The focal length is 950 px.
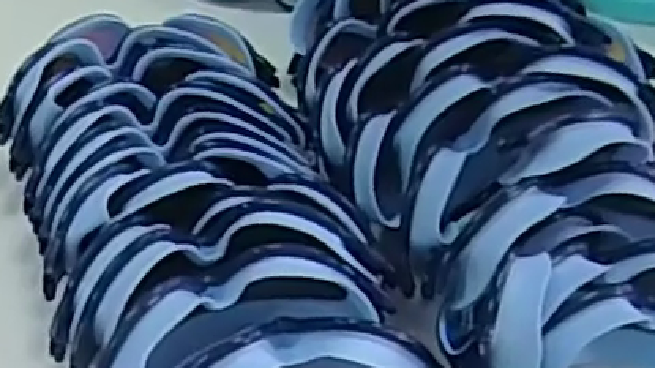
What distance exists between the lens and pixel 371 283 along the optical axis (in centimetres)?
44.6

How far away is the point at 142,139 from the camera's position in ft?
1.62

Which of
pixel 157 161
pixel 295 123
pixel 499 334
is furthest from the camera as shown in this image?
pixel 295 123

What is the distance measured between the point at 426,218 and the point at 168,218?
12.4cm

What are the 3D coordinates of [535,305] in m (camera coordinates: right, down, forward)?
(0.090, 0.053, 0.428)

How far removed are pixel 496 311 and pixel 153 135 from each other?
205 millimetres

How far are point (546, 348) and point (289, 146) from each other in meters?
0.17

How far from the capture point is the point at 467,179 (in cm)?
48.7

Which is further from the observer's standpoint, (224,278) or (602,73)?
(602,73)

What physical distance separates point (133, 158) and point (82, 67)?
0.09 metres

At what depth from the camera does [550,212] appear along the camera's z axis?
0.46 metres

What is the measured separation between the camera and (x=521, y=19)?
510mm

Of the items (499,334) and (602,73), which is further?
(602,73)

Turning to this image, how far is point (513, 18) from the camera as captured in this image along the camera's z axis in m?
0.51

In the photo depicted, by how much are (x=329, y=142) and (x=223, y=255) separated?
0.368ft

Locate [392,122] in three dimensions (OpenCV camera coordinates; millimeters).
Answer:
(32, -31, 498)

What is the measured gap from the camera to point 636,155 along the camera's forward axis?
1.615 ft

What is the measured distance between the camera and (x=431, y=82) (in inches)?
19.94

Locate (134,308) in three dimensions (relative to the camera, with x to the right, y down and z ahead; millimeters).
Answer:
(-83, 54, 405)

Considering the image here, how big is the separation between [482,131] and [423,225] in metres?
0.06

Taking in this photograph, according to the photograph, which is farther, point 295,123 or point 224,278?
point 295,123

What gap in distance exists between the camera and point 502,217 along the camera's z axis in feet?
1.51

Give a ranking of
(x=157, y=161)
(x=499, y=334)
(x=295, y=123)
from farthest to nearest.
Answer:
1. (x=295, y=123)
2. (x=157, y=161)
3. (x=499, y=334)
